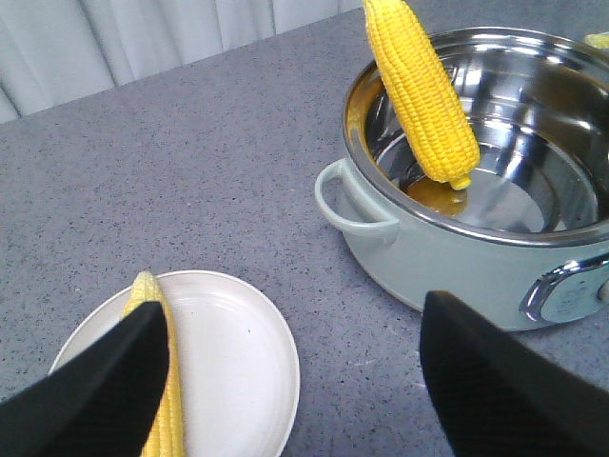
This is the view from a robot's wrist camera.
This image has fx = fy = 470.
Question: Please compare the spot at column 261, row 375 and the spot at column 381, row 197 and say which is nearer to the camera.
Answer: the spot at column 381, row 197

Question: With the spot at column 527, row 361 as zero, what's the depth of the spot at column 172, row 370?
Answer: 27.0 centimetres

Question: How far away from the viewer does the spot at column 116, row 335 sit?
Answer: 9.7 centimetres

Question: How far off is the spot at column 71, row 369 from whoever took this picture?
Answer: 8.5 centimetres

Question: please estimate depth for the spot at column 105, row 366
Answer: 8.5 centimetres

